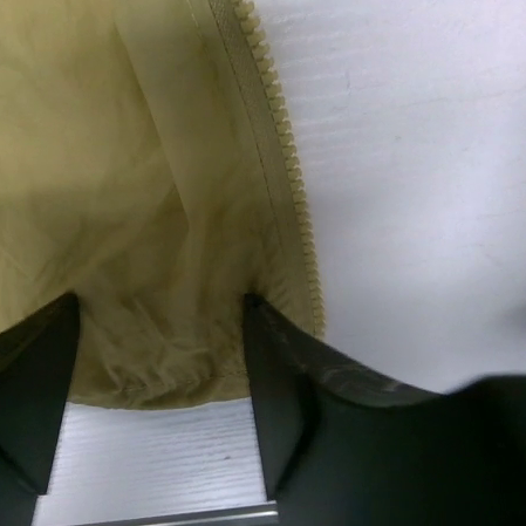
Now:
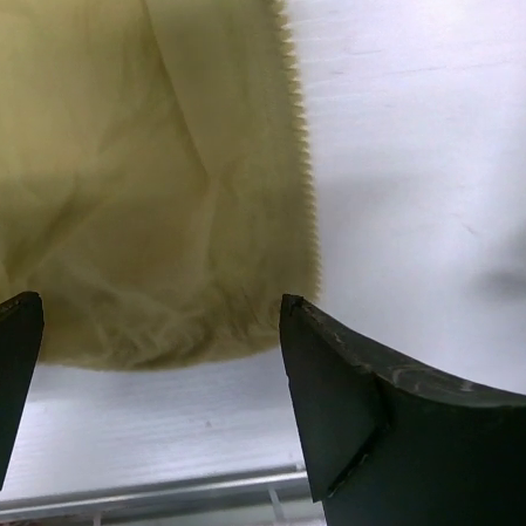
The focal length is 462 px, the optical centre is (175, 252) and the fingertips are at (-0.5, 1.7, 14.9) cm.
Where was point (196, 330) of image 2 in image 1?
[201, 367]
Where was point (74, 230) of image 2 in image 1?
[83, 269]
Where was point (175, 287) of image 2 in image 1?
[177, 321]
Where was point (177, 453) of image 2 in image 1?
[200, 485]
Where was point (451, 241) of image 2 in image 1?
[471, 271]
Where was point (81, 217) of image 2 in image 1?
[89, 255]
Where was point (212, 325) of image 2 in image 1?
[216, 361]
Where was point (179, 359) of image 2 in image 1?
[186, 397]
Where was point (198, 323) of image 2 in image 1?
[203, 360]
